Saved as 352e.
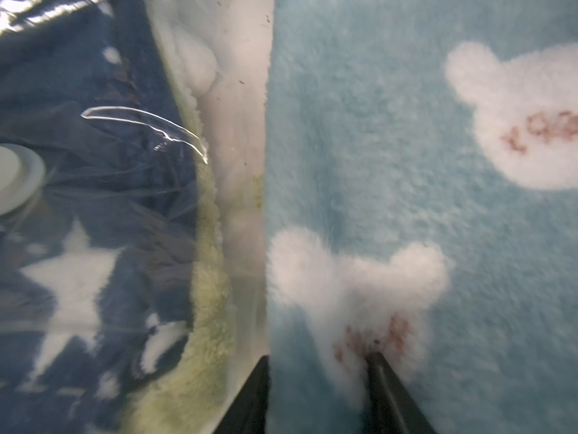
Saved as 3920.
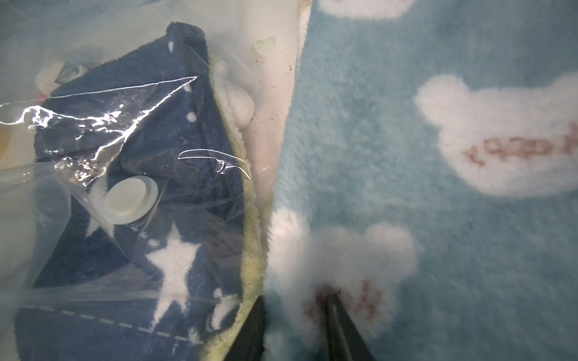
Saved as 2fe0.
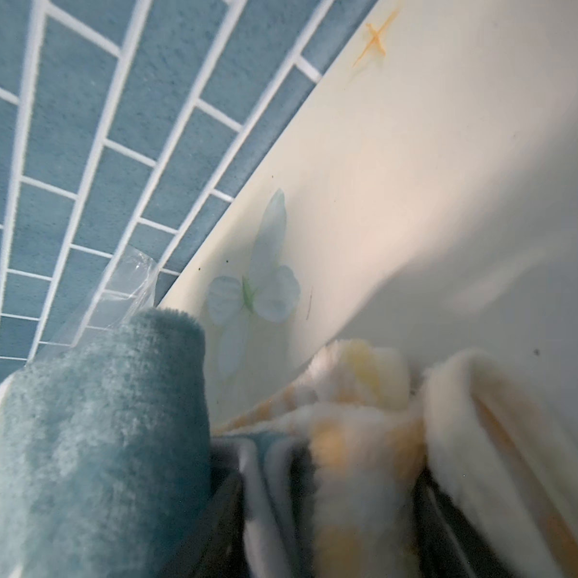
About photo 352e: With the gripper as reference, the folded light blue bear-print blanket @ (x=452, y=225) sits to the right.
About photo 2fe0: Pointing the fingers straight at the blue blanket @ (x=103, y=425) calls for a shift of 7.2 cm left and 0.5 cm up.
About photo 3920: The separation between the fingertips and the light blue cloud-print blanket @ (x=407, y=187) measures 7.3 cm.
